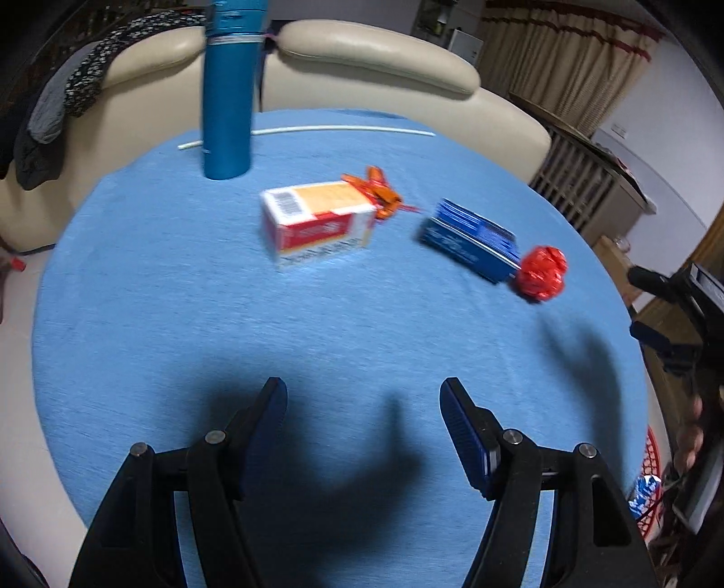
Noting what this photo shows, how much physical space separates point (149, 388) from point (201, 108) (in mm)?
275

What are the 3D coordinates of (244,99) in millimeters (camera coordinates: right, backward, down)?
(-120, -205, -216)

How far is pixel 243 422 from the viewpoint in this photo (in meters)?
0.079

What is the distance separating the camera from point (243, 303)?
0.177 metres

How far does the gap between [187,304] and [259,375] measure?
0.248 feet

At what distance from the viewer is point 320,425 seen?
0.142m

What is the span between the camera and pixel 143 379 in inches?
4.95

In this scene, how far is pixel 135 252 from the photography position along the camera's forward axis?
17.7 centimetres

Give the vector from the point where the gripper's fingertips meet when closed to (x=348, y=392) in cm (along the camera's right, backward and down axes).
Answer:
(-0.7, -2.7, 1.4)

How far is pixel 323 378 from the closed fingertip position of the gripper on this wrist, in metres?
0.037

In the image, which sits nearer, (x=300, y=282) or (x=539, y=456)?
(x=539, y=456)

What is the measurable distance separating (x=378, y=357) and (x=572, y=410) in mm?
185

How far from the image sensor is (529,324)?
0.757ft

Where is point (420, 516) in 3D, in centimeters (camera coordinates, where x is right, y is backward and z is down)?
(3.2, -11.9, 11.4)

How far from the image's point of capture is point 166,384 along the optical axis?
13.0cm

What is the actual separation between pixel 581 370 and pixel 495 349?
0.396 ft

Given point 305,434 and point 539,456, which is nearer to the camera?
point 539,456

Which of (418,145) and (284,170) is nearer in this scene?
(284,170)

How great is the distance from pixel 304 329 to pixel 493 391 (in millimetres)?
140

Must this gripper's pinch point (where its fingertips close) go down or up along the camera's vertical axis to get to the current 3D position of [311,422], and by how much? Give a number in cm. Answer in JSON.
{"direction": "down", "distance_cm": 2.7}

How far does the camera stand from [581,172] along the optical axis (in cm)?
128.3

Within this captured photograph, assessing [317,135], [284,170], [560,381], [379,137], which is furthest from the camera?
[379,137]

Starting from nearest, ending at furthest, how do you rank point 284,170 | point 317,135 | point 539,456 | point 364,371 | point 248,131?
point 539,456, point 364,371, point 248,131, point 284,170, point 317,135

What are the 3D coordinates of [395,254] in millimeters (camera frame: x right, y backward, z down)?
(30, -242, -49)

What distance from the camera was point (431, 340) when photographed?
0.638 ft

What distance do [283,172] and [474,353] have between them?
283 millimetres

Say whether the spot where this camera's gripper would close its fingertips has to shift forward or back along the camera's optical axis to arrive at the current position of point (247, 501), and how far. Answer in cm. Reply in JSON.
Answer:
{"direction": "back", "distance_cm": 2.4}
